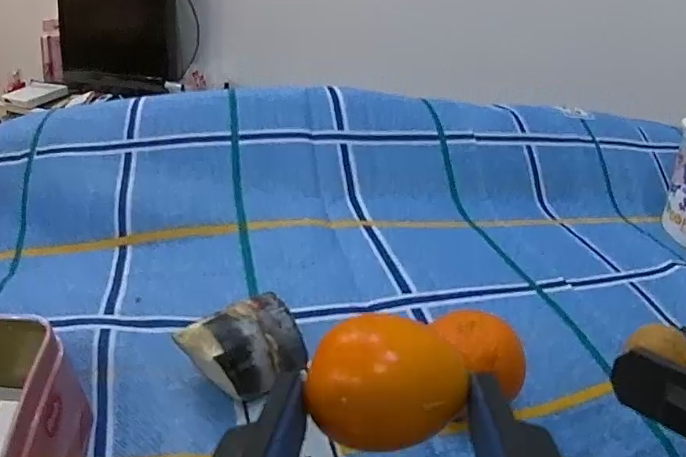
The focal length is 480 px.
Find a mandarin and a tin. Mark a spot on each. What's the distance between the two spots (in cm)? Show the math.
Mandarin: pixel (483, 349), depth: about 18.2 cm
Tin: pixel (31, 396), depth: about 12.0 cm
Offset across the image: about 15.3 cm
Depth offset = 18.2 - 12.0 = 6.2 cm
Total distance = sqrt(offset across the image^2 + depth offset^2) = sqrt(15.3^2 + 6.2^2) = 16.5 cm
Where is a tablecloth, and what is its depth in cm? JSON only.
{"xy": [558, 231], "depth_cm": 34.2}
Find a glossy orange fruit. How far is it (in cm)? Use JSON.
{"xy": [385, 384], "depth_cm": 10.6}
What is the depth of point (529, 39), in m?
1.16
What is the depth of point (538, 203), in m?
0.37
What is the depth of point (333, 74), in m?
1.42
